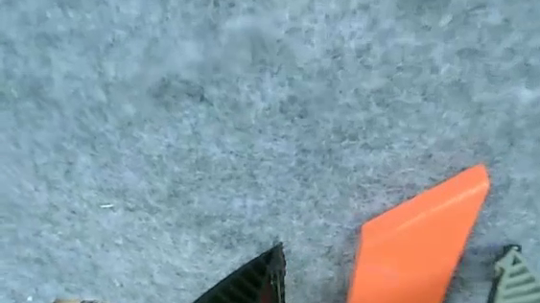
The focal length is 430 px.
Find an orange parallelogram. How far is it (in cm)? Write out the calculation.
Location: (412, 245)
Endpoints: (361, 235), (452, 273)
Size in pixels = sqrt((452 - 361)^2 + (273 - 235)^2) = 99 px
Physical size ≈ 2.7 cm
Distance = focal length * physical size / size in pixels = 430 * 2.7 / 99 = 11.7 cm
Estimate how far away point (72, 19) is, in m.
0.102
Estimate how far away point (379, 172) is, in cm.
11.1
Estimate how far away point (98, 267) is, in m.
0.149
